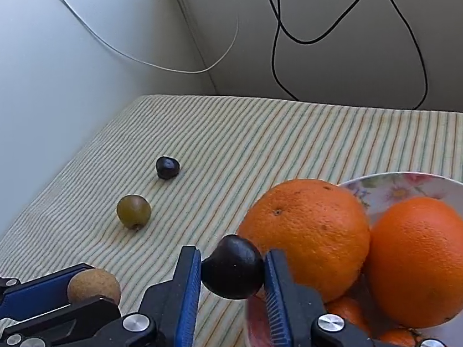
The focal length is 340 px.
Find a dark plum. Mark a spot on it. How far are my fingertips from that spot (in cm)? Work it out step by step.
Where the fingertips would meet: at (230, 265), depth ~ 12.9 cm
Dark plum: at (233, 267), depth ~ 10.9 cm
Ahead = object depth - fingertip depth = 10.9 - 12.9 = -2.0 cm
Right of the fingertips ~ 0.1 cm
Down from the fingertips ~ -0.5 cm
Total distance = sqrt(ahead**2 + right**2 + down**2) = sqrt((-2.0)**2 + 0.1**2 + (-0.5)**2) = 2.1 cm
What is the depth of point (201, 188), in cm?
32.7
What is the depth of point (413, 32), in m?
0.402
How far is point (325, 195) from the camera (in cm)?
16.3
